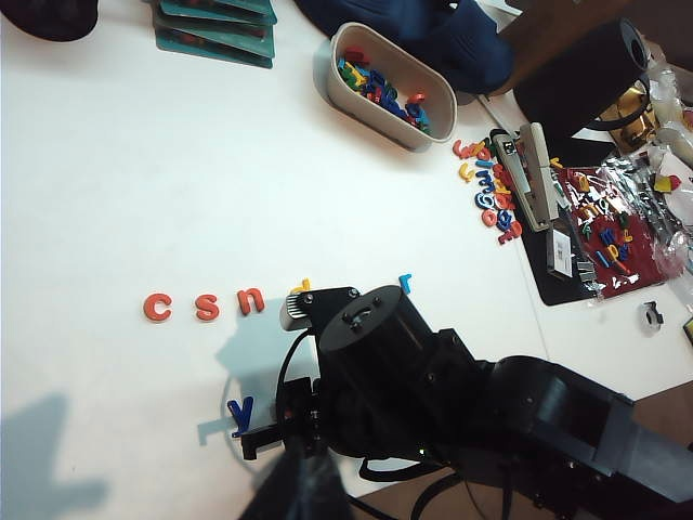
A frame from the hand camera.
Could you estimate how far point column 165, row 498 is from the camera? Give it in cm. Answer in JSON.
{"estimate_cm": 39.2}
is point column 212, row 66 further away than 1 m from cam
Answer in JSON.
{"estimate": false}
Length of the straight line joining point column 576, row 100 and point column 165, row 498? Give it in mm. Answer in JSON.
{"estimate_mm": 795}
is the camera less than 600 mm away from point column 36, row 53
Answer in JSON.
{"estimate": true}
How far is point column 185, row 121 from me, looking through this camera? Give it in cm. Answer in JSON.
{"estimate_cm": 50.5}
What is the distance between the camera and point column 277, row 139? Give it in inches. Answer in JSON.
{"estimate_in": 22.0}
